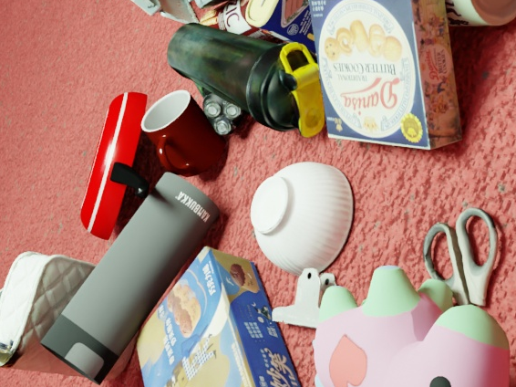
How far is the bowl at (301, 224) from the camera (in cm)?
84.6
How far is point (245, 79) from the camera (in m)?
0.904
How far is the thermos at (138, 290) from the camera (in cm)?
96.6
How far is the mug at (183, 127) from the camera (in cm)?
103.1
